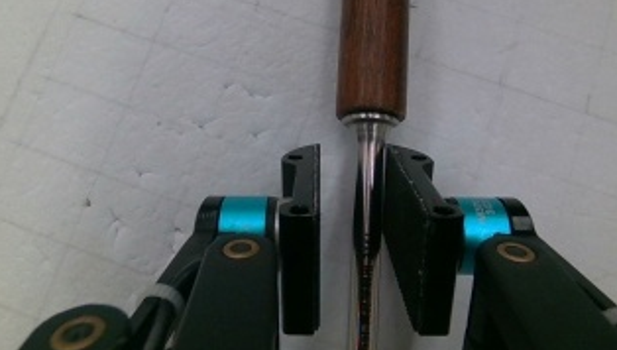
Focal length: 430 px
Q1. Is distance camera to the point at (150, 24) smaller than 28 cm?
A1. Yes.

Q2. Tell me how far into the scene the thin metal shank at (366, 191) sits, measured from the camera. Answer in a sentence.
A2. I'd say 9.4 cm.

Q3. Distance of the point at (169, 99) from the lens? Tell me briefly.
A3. Around 11.6 cm.

